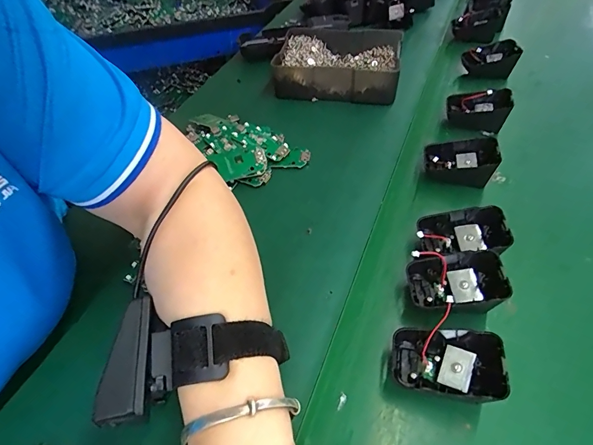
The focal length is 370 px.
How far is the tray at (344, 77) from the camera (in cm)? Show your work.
Edge pixels: (271, 61), (399, 68)
Real span ≈ 17.5 cm
Span in pixels = √((399 - 271)² + (68 - 61)²) = 128 px
Distance from the camera = focal length × real span / span in pixels = 370 × 17.5 / 128 = 50.6 cm
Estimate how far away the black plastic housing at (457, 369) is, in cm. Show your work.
Edge pixels: (388, 362), (509, 376)
Real span ≈ 8.4 cm
Span in pixels = √((509 - 388)² + (376 - 362)²) = 122 px
Distance from the camera = focal length × real span / span in pixels = 370 × 8.4 / 122 = 25.5 cm
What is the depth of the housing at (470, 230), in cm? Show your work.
Edge pixels: (416, 234), (512, 233)
Real span ≈ 8.3 cm
Span in pixels = √((512 - 416)² + (234 - 233)²) = 96 px
Distance from the camera = focal length × real span / span in pixels = 370 × 8.3 / 96 = 32.0 cm
